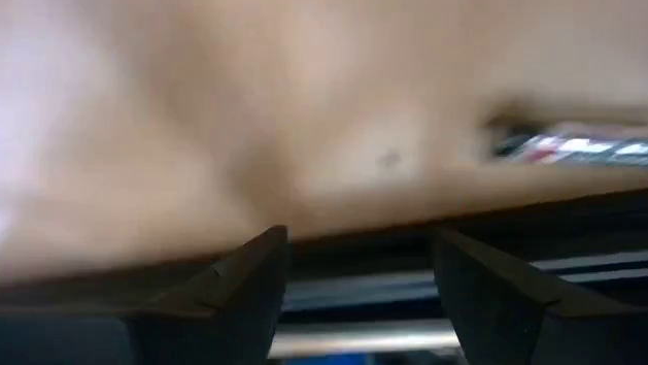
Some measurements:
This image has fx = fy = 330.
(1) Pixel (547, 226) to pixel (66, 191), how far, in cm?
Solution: 17.2 cm
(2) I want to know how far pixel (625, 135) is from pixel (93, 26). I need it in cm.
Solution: 13.8 cm
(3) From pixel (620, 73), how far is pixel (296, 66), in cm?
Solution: 7.7 cm
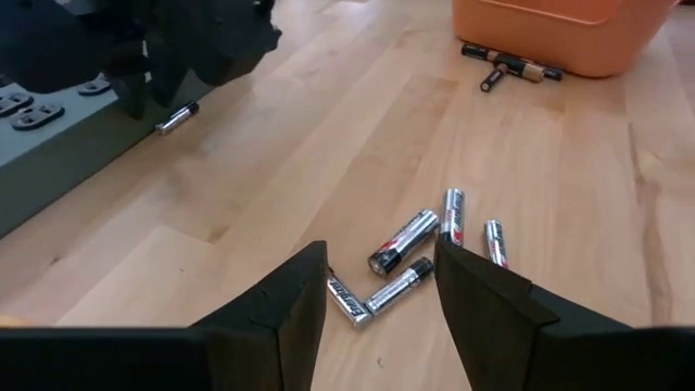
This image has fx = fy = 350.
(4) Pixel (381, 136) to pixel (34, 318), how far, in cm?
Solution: 25.1 cm
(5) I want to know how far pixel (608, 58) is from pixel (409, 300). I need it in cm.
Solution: 28.9 cm
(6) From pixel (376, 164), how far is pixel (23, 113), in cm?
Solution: 26.1 cm
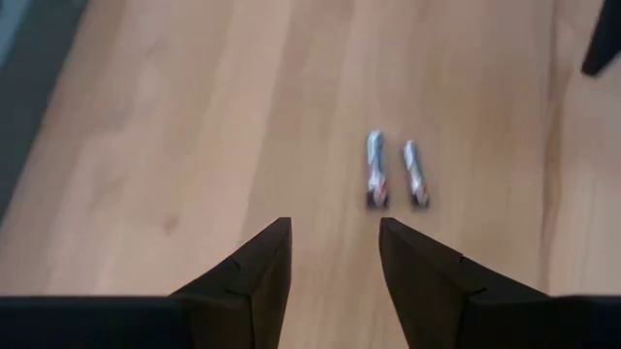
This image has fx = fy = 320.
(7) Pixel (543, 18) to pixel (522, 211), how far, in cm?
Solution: 14.3 cm
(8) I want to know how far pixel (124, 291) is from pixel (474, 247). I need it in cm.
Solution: 24.0 cm
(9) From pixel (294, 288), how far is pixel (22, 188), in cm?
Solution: 22.3 cm
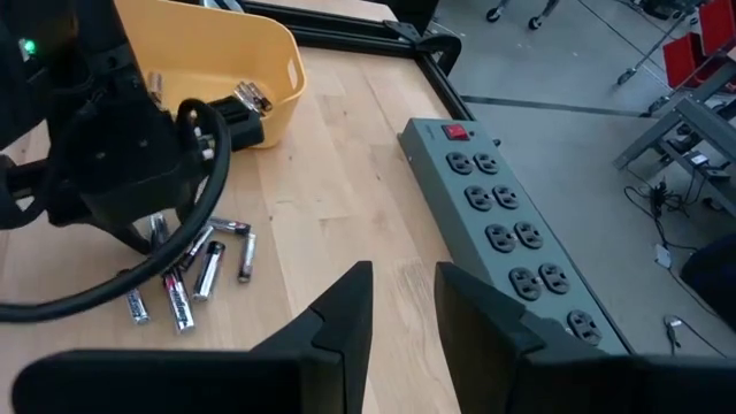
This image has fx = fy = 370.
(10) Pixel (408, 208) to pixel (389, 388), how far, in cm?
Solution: 19.0 cm
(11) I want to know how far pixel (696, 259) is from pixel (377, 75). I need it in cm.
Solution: 220.1 cm
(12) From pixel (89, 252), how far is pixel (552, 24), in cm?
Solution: 467.1 cm
